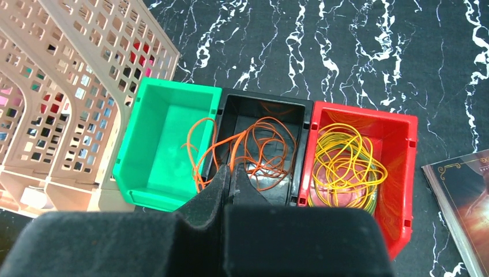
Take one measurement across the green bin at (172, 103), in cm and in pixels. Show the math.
Real span ~ 18.2 cm
Edge pixels: (148, 207), (179, 83)
Span in pixels = sqrt((179 - 148)**2 + (207 - 83)**2) = 128 px
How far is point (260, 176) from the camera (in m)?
0.375
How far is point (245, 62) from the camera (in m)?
0.427
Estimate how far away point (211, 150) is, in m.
0.314
